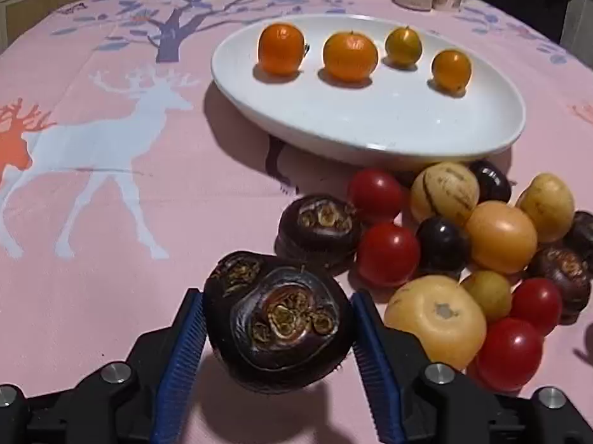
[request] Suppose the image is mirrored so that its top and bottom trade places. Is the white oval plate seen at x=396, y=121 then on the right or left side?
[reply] right
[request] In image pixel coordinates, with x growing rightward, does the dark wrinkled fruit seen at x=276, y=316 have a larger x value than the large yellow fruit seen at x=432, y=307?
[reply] no
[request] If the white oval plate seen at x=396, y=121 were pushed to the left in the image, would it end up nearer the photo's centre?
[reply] yes
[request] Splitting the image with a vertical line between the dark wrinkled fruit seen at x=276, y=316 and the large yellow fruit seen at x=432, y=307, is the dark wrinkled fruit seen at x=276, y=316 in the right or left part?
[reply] left
